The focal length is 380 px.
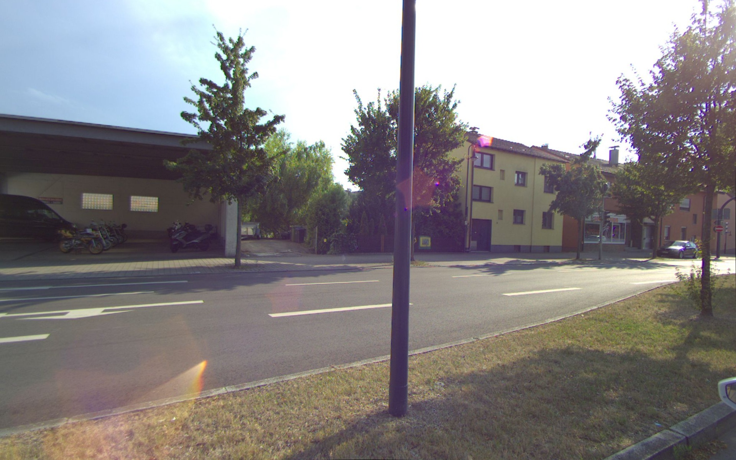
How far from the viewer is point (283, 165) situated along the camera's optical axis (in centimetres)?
2685

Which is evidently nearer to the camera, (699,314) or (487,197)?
(699,314)

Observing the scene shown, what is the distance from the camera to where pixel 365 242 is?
71.4ft

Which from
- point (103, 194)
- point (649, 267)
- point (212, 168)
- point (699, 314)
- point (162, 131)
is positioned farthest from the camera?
point (103, 194)

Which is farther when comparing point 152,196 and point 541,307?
point 152,196

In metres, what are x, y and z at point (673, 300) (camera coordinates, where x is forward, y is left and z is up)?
(7.92, -6.35, -1.37)

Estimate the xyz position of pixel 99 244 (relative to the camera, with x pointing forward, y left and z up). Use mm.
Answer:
(16632, 11965, -502)

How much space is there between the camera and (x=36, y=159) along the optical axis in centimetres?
2292

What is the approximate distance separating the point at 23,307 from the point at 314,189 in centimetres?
2053

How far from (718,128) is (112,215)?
36926 millimetres

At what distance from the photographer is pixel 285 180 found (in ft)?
89.7

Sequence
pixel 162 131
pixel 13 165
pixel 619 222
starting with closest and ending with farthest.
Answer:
pixel 162 131
pixel 13 165
pixel 619 222

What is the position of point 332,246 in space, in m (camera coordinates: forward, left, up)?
(20.45, 2.05, -0.70)

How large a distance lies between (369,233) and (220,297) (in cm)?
1475

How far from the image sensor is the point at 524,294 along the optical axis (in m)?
8.98

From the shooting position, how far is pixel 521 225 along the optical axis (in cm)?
2849

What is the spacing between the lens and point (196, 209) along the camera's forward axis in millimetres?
33947

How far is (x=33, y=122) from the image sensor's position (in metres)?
13.8

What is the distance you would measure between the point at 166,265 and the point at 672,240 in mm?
39250

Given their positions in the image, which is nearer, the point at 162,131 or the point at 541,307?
the point at 541,307

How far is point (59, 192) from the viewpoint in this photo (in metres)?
29.7

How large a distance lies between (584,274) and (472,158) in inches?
530

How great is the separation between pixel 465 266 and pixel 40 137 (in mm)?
19744
